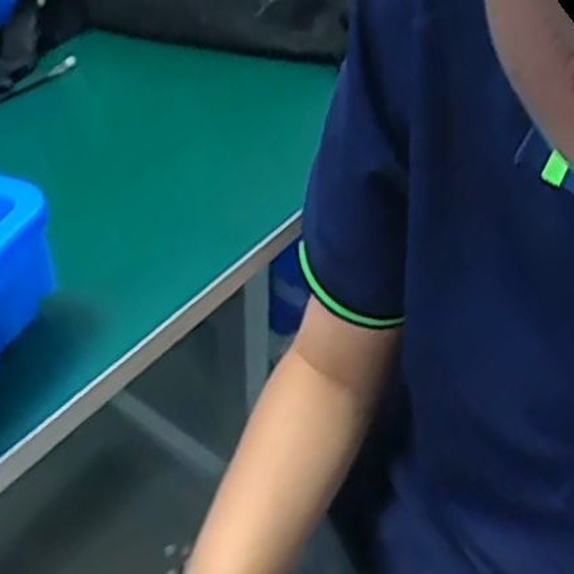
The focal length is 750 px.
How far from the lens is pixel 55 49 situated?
0.66 metres

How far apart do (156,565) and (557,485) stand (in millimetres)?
874

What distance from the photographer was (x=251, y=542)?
0.39 m

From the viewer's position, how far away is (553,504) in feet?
1.20

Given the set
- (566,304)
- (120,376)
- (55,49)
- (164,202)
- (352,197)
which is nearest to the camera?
(566,304)

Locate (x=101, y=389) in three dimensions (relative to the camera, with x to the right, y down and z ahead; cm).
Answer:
(-9.7, 5.4, 39.1)

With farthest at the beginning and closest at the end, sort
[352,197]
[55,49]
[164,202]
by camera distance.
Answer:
[164,202] → [55,49] → [352,197]

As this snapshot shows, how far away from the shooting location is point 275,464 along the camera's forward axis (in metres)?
0.41

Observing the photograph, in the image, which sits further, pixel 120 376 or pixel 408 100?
pixel 120 376

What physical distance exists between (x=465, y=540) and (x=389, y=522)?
70 mm

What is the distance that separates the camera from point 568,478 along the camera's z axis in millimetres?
353

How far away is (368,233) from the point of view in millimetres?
359

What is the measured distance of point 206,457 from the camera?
102.0 centimetres

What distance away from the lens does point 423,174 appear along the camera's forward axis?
314 mm

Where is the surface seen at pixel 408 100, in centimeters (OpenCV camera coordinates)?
(4.9, -7.5, 30.6)

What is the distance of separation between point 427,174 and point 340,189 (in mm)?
53

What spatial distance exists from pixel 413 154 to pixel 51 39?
472 mm

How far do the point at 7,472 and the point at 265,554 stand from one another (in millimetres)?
136

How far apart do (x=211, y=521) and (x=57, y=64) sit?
41.4 centimetres

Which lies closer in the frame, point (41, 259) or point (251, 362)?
point (41, 259)

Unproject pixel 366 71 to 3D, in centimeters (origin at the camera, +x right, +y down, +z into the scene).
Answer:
(3.4, -9.3, 32.5)

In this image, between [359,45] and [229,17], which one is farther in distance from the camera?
[229,17]

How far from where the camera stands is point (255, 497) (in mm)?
399
